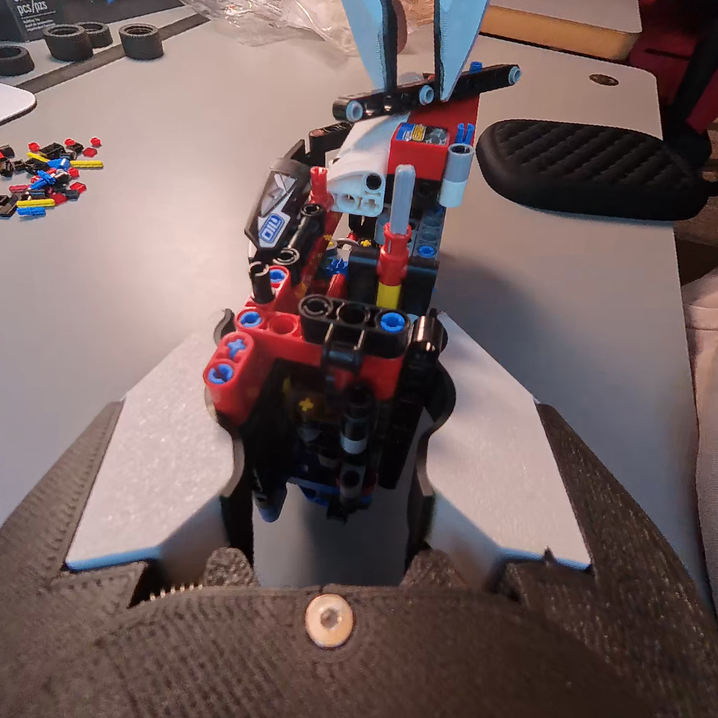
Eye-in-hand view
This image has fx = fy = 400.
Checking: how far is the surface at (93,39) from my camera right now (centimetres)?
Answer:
Somewhere near 43 centimetres.
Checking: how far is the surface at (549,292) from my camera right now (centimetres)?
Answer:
Somewhere near 27 centimetres.
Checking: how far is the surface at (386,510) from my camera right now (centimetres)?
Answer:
Somewhere near 18 centimetres.
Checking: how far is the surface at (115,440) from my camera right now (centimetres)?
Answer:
Somewhere near 8 centimetres.
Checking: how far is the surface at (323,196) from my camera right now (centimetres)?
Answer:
Somewhere near 12 centimetres.
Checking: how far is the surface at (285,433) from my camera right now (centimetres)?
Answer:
Somewhere near 11 centimetres.
